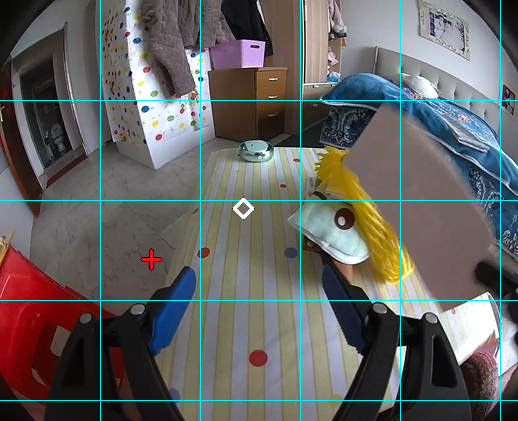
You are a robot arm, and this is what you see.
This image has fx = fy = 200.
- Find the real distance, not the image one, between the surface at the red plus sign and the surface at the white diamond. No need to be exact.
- ~64 cm
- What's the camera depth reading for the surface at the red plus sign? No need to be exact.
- ~73 cm
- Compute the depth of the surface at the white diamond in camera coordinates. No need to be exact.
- ~27 cm
